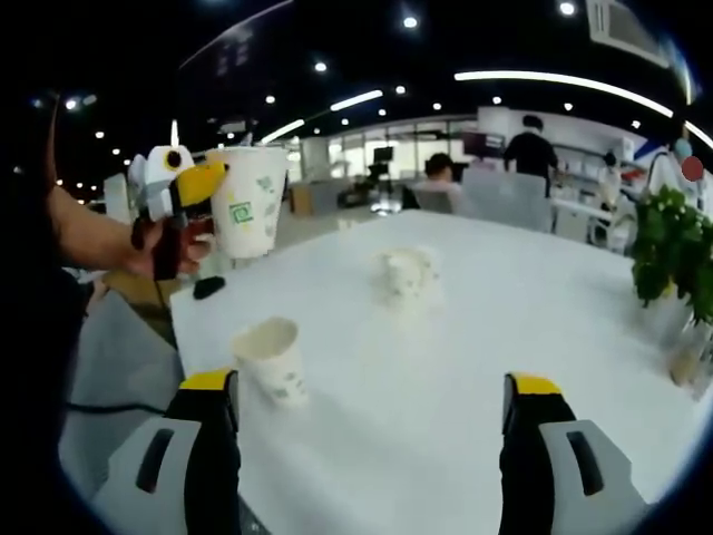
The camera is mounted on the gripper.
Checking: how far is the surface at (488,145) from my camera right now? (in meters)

Around 2.394 meters

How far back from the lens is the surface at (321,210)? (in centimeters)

Around 545.5 centimeters

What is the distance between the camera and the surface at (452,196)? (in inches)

Around 69.2 inches

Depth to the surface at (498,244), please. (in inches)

Around 27.9 inches

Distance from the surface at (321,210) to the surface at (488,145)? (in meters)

Around 4.037 meters

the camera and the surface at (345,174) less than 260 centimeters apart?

No

